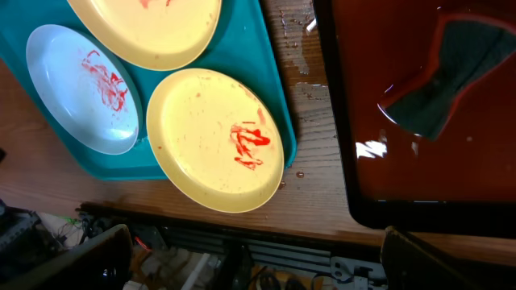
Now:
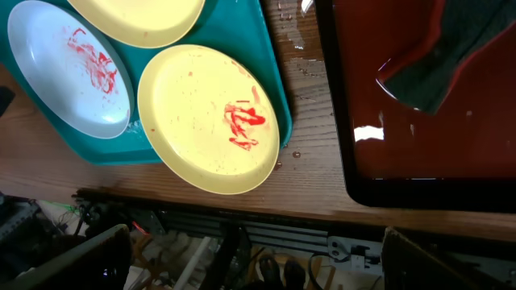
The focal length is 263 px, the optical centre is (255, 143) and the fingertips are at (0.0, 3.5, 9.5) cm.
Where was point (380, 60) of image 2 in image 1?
[382, 86]
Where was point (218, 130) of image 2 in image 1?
[223, 150]
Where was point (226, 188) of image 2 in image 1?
[230, 206]
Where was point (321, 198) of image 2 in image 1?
[324, 218]
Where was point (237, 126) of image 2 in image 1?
[242, 146]
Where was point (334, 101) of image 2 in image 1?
[336, 124]
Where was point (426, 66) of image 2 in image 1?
[425, 94]
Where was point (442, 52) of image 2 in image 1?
[441, 82]
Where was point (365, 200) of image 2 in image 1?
[367, 221]
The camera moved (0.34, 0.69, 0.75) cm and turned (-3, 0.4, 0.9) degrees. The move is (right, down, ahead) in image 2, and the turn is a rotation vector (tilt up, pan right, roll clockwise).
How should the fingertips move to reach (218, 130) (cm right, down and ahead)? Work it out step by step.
Same point in image 1: (223, 150)
Lens distortion: small
Corrected for the turn = (223, 150) rotated by (3, -0.4, -0.9) degrees = (221, 137)
Shift in y = 137 − 130 = 7 px, too small to triangulate
Depth ≈ 32.0 cm
Right of the camera = (x − centre x) × depth / focal length = (218 − 255) × 32.0 / 263 = -4.5 cm
Down from the camera = (y − centre y) × depth / focal length = (130 − 143) × 32.0 / 263 = -1.6 cm
From the fingertips = (right, down, depth) − fingertips = (-4.5, -1.6, 32.0) − (0.0, 3.5, 9.5) = (-4.5, -5.1, 22.5) cm
If I closed now, would that point be between the fingertips? no
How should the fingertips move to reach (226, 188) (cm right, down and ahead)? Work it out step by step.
Same point in image 1: (230, 206)
Lens distortion: small
Corrected for the turn = (230, 206) rotated by (3, -0.4, -0.9) degrees = (229, 192)
Shift in y = 192 − 188 = 4 px, too small to triangulate
Depth ≈ 34.8 cm
Right of the camera = (x − centre x) × depth / focal length = (226 − 255) × 34.8 / 263 = -3.8 cm
Down from the camera = (y − centre y) × depth / focal length = (188 − 143) × 34.8 / 263 = 6.0 cm
From the fingertips = (right, down, depth) − fingertips = (-3.8, 6.0, 34.8) − (0.0, 3.5, 9.5) = (-3.8, 2.5, 25.3) cm
If I closed now, would that point be between the fingertips? no
